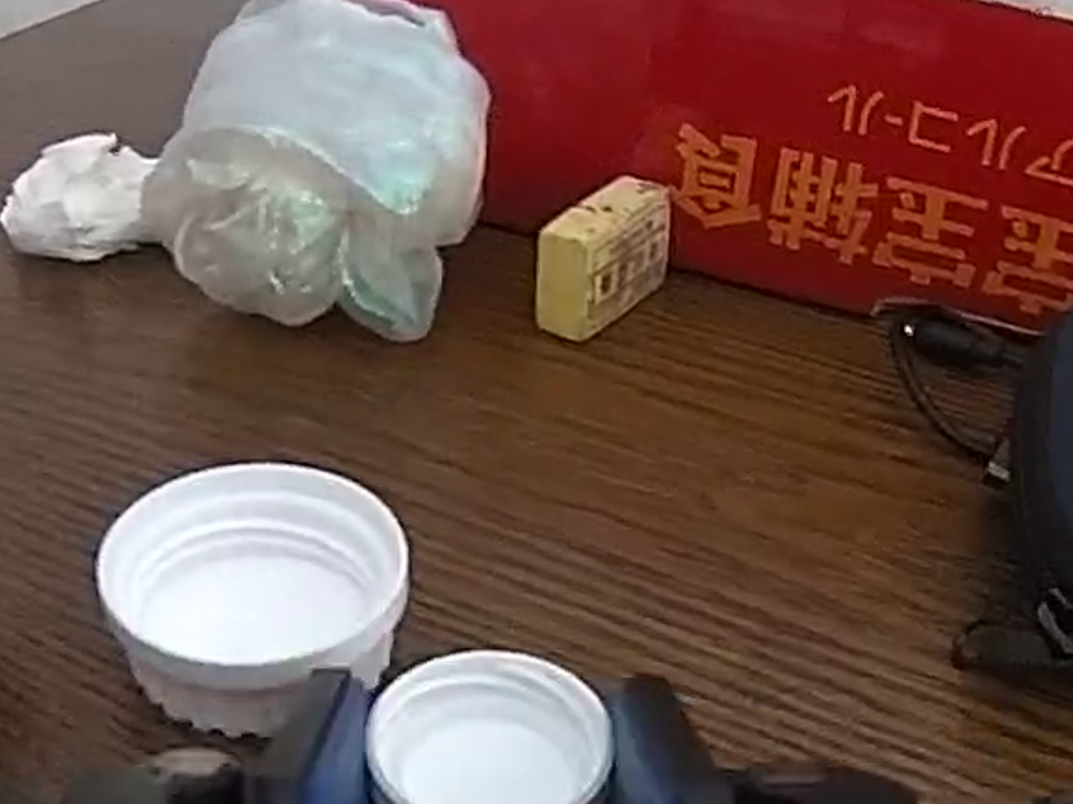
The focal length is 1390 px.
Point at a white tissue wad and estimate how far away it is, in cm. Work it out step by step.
Pixel: (78, 205)
Opposite edges: (73, 261), (79, 138)
Size in the image = sqrt((79 - 73)**2 + (261 - 138)**2) = 123 px
True size ~ 2.6 cm
Depth = focal length * true size / size in the image = 1390 * 2.6 / 123 = 29.4 cm
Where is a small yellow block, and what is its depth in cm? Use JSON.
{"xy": [604, 255], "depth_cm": 25.6}
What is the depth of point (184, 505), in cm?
18.6
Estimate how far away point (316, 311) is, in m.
0.253
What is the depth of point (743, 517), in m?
0.218
